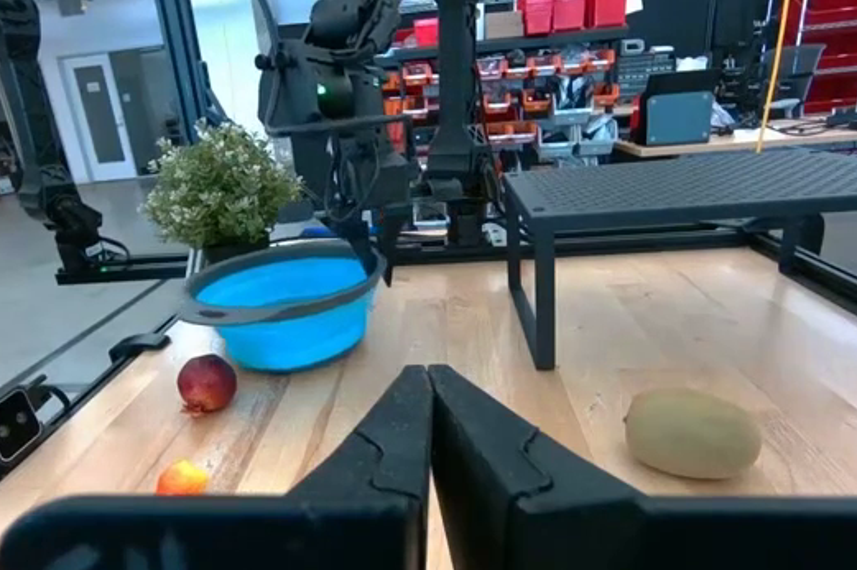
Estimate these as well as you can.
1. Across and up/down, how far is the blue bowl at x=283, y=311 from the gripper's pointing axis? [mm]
It's 82 millimeters to the left and 106 millimeters down in the gripper's frame.
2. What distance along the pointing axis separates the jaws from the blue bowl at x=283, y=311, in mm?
297 millimeters.
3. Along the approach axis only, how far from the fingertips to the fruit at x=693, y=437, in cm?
About 16.4 centimeters along the axis.
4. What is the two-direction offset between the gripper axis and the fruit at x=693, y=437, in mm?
The in-plane displacement from the gripper axis to the fruit at x=693, y=437 amounts to 177 millimeters to the right and 131 millimeters down.
